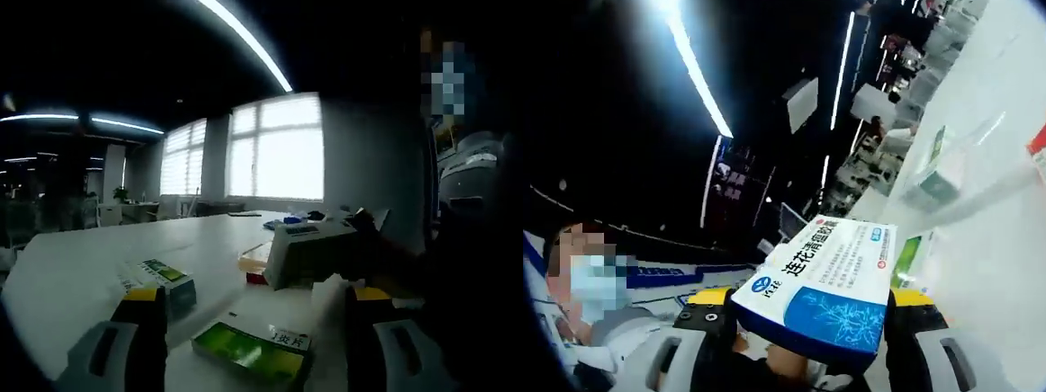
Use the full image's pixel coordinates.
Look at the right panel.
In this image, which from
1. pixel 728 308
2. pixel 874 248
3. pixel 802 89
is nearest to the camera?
pixel 728 308

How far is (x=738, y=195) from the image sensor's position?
100.0cm

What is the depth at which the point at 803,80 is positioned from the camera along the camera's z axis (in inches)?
119.22

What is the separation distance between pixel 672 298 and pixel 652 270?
0.49 meters

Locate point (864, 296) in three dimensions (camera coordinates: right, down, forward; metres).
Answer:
(0.041, 0.053, 0.084)

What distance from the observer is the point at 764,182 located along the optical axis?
38.16 inches

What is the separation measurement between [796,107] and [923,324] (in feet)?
11.64

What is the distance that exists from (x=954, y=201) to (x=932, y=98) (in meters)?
0.88

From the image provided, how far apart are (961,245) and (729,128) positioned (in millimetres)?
2400

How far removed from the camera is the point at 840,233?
0.14 metres

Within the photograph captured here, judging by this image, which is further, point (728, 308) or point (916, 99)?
point (916, 99)

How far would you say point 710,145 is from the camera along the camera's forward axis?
7.855 feet

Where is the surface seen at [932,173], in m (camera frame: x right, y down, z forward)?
(0.196, -0.033, 0.197)

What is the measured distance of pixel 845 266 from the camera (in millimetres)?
108

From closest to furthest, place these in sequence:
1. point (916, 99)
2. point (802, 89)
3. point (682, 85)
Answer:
point (682, 85), point (916, 99), point (802, 89)

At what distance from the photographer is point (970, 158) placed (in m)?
0.18

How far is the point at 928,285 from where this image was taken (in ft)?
0.46

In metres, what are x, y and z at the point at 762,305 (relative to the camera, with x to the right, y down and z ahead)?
(-0.013, 0.056, 0.086)

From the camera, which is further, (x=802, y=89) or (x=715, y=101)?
(x=802, y=89)

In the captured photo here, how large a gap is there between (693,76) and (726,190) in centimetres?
122.8

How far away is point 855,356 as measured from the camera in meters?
0.06

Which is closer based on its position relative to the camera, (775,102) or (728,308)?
(728,308)

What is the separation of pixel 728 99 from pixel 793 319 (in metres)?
2.66
